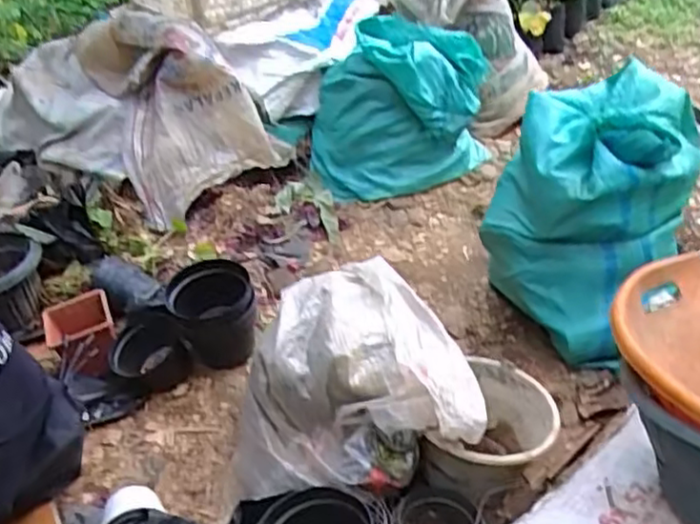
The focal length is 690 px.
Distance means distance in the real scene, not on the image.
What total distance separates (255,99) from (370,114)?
49.3cm

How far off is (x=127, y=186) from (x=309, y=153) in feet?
1.769

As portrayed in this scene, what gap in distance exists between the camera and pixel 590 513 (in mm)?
902

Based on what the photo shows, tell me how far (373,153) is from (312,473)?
103.6 centimetres

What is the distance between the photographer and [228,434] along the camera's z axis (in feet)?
4.375

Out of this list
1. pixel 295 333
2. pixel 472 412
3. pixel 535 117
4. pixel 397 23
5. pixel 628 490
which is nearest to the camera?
pixel 628 490

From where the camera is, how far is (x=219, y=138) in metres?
1.964

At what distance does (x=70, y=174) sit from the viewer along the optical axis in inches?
76.17

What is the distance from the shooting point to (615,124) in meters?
1.241

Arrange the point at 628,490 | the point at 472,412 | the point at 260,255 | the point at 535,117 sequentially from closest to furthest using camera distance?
1. the point at 628,490
2. the point at 472,412
3. the point at 535,117
4. the point at 260,255

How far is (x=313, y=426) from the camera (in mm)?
1176

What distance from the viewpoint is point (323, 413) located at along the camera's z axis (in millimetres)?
1160

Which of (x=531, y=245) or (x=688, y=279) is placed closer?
(x=688, y=279)

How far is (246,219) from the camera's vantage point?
73.02 inches

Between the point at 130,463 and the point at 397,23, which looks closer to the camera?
the point at 130,463

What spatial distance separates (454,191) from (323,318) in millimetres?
871

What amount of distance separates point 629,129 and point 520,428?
574 millimetres

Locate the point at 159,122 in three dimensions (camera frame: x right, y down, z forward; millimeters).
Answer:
(-540, -397, 1966)

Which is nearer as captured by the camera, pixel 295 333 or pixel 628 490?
pixel 628 490

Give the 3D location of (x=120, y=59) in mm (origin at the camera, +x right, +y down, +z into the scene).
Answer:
(-678, -599, 2049)

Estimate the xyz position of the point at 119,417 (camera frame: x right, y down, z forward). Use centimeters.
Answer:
(-45.9, 31.1, 137.3)

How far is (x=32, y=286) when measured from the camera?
1608 millimetres

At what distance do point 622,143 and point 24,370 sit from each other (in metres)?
1.091
